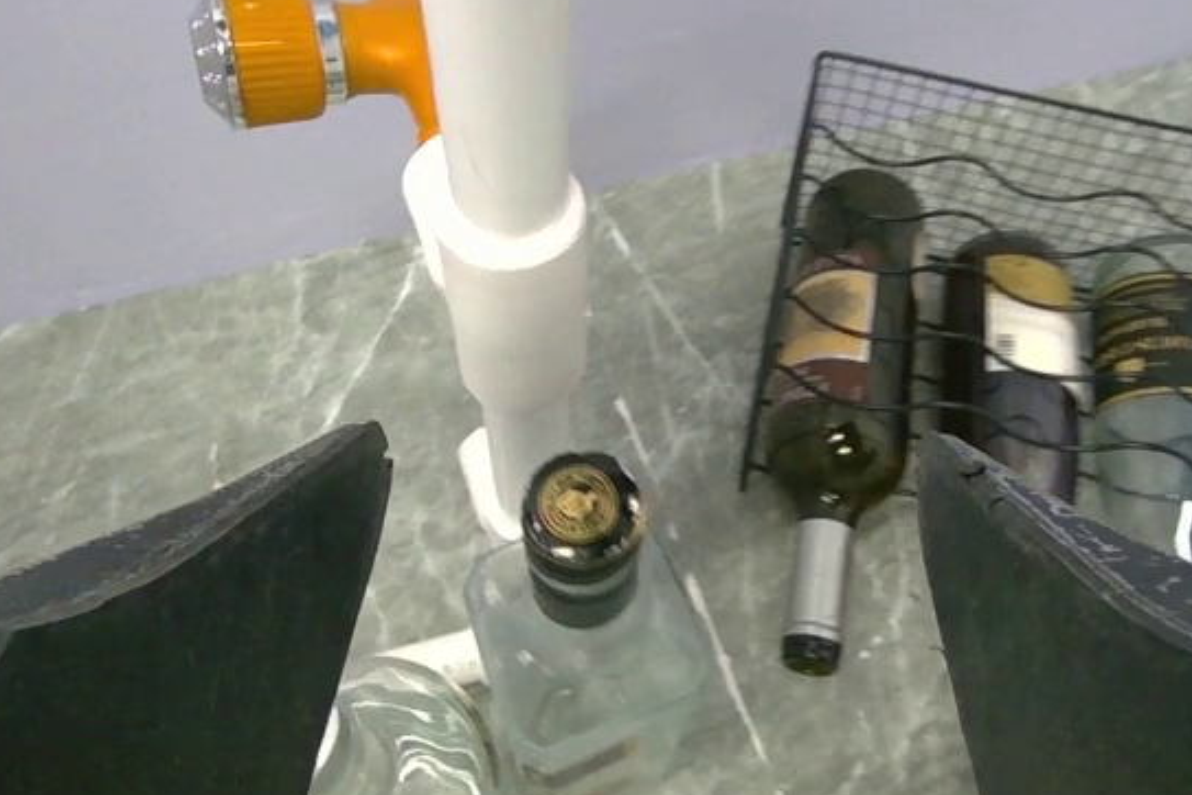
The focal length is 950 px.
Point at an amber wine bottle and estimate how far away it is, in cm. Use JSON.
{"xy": [1010, 361], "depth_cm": 49.8}
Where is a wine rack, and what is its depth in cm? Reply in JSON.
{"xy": [1043, 168], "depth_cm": 68.7}
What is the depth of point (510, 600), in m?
0.287
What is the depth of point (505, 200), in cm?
19.5
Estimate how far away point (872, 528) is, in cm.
52.5
